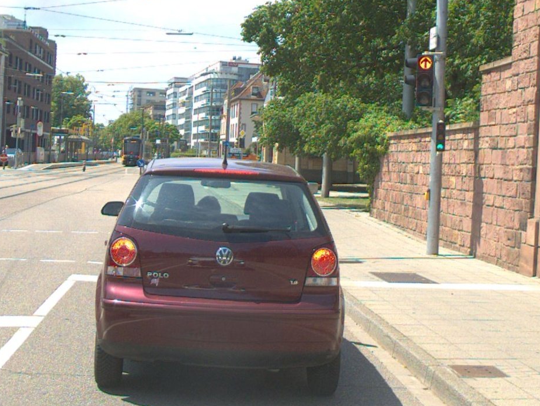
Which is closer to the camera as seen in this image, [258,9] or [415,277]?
[415,277]

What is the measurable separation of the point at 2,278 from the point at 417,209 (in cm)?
1067

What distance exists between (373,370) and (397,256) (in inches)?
328

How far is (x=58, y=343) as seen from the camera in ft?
24.0

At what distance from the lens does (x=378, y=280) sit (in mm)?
11745

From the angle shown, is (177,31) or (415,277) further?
(177,31)

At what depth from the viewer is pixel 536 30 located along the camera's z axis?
42.7 feet

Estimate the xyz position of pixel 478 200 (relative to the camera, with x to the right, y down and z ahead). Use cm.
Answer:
(339, -3, 1554)

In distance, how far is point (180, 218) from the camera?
20.1ft

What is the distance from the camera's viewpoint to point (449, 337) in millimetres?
7824

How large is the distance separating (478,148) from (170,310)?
1103 cm

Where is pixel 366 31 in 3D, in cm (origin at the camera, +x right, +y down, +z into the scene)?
(322, -542, 3144)

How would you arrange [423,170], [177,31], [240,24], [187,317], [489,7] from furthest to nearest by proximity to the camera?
1. [177,31]
2. [240,24]
3. [489,7]
4. [423,170]
5. [187,317]

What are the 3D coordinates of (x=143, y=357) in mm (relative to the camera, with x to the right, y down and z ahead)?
(-777, 905, 5825)

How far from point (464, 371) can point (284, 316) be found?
5.13 feet

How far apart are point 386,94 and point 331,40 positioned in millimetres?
15465

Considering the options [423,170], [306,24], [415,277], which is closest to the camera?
[415,277]

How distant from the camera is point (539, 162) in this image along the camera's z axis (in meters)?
12.9

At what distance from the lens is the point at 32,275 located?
1122 centimetres

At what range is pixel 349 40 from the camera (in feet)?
89.7

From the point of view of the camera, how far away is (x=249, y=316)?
226 inches

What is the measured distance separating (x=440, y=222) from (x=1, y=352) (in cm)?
1213

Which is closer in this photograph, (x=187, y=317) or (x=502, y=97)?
(x=187, y=317)
